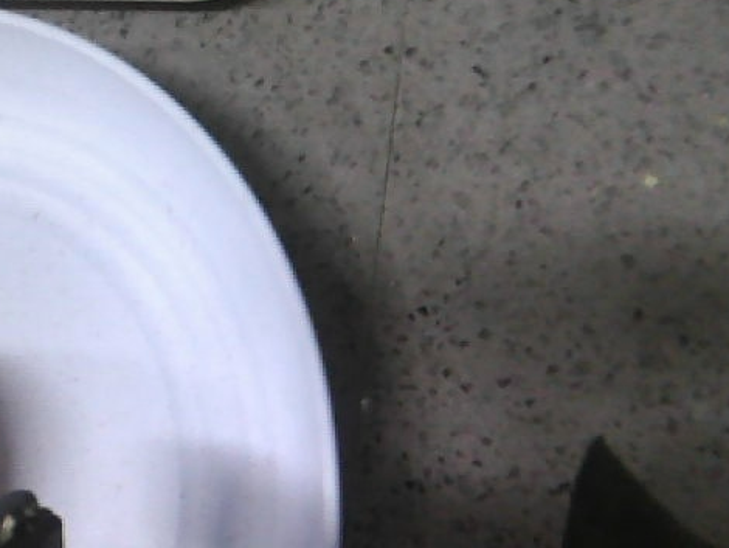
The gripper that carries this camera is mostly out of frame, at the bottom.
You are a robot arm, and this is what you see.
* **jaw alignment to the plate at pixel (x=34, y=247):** left: 0.066 metres, up: 0.025 metres
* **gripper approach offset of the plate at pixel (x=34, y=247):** 0.082 metres
